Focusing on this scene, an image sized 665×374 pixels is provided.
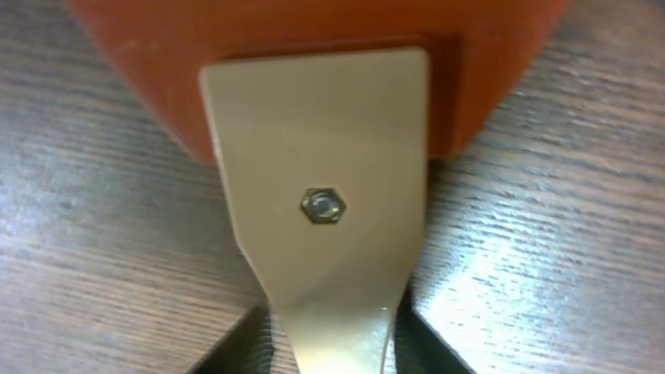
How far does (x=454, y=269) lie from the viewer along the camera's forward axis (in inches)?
3.46

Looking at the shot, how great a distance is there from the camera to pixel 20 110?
8.2 centimetres

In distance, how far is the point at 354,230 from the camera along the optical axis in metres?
0.07

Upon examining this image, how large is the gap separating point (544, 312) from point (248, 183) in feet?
0.25

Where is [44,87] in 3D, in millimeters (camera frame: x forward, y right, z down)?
(79, -61, -21)

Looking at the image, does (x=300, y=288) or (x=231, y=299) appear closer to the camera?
(x=300, y=288)

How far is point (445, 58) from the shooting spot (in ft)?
0.19

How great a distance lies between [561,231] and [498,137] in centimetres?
2.6

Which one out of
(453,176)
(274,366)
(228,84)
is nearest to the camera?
(228,84)

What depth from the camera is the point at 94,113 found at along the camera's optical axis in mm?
80

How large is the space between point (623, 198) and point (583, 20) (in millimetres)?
37

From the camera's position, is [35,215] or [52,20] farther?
[35,215]

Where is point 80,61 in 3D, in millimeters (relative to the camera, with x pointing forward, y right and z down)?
(76, -51, -25)

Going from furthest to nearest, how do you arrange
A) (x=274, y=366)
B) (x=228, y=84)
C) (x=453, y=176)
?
(x=274, y=366), (x=453, y=176), (x=228, y=84)

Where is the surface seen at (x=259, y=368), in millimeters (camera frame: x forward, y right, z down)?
(83, -16, 39)

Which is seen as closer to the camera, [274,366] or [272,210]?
[272,210]

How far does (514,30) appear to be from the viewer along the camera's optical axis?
2.16 inches

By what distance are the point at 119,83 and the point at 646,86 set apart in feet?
0.33

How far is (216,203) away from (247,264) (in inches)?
0.68

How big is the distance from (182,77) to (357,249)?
41 millimetres

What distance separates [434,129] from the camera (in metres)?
0.06

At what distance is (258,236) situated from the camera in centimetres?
6.7

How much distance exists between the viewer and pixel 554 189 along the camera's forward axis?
0.08m
